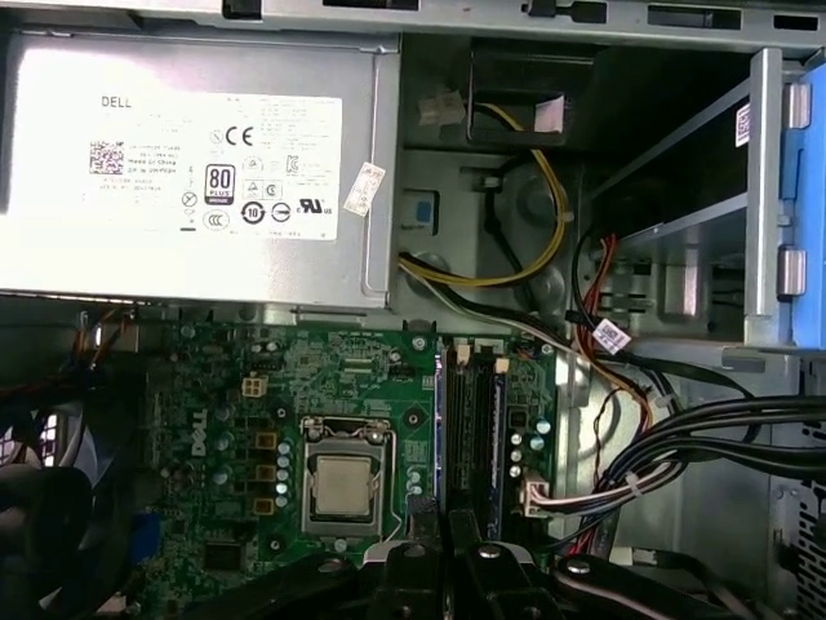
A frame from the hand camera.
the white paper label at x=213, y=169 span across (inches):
1.6
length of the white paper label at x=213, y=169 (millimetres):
83
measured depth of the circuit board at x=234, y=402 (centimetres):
28.5
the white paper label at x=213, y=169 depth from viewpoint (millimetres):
150
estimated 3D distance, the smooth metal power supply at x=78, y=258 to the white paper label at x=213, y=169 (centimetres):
4.8
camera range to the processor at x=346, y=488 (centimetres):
28.6
